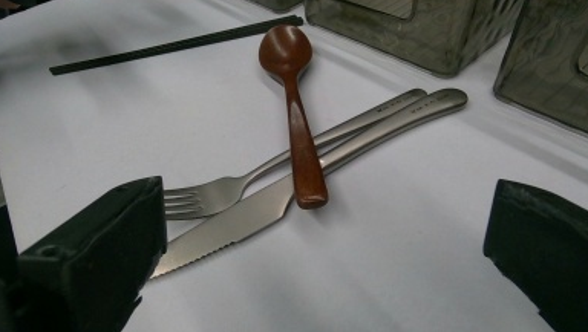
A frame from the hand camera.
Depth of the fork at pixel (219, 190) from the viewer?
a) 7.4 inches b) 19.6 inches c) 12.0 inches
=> a) 7.4 inches
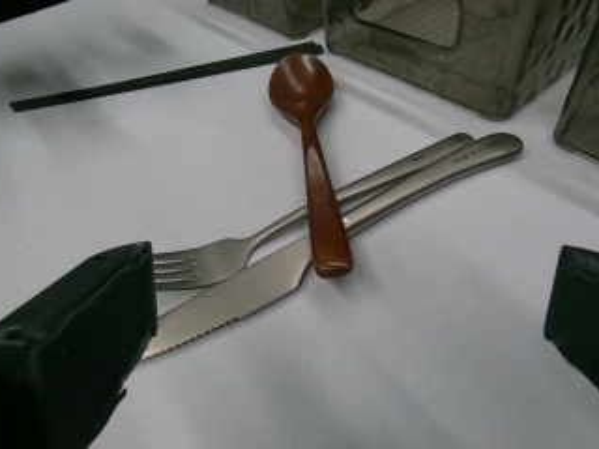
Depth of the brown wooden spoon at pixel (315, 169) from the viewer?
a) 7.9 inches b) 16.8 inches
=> a) 7.9 inches
